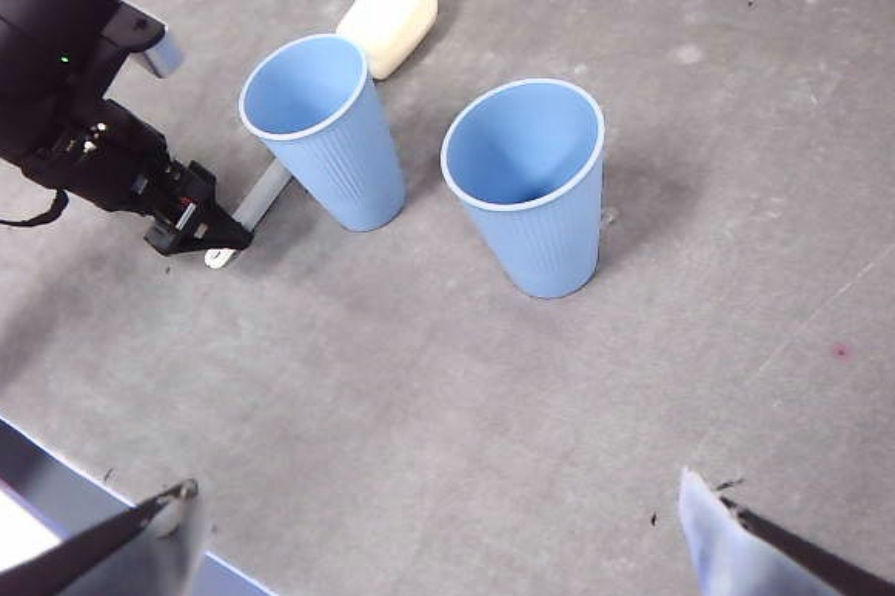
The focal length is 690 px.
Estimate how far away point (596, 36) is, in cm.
51.4
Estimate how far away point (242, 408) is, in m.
0.464
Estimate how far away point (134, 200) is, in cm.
44.9
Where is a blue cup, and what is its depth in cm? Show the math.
Position in the image: (522, 153)
Edge pixels: (519, 286), (524, 80)
Size in the image = √((524 − 519)² + (286 − 80)²) = 206 px
Physical size ≈ 11.6 cm
Depth = focal length × physical size / size in the image = 690 × 11.6 / 206 = 38.9 cm
